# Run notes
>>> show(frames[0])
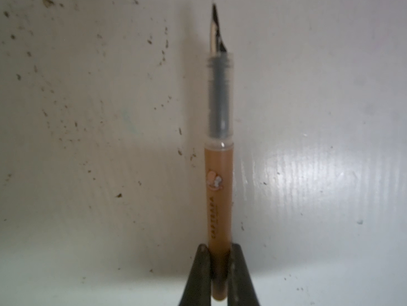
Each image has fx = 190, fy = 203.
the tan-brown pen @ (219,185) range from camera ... 3.0 inches
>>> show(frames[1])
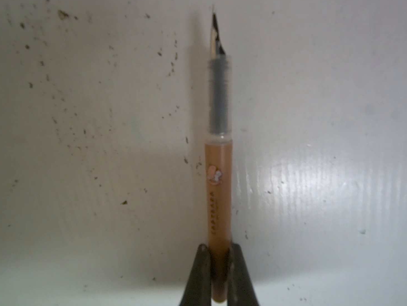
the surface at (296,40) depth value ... 2.9 inches
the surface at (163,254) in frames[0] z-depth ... 4.2 inches
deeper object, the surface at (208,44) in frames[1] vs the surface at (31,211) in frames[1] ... The surface at (31,211) in frames[1]
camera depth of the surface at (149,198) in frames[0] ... 3.8 inches
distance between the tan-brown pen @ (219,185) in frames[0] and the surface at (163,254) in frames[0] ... 2.2 inches
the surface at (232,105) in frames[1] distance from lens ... 3.3 inches
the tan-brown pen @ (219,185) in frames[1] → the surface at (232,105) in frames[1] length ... 1.3 inches
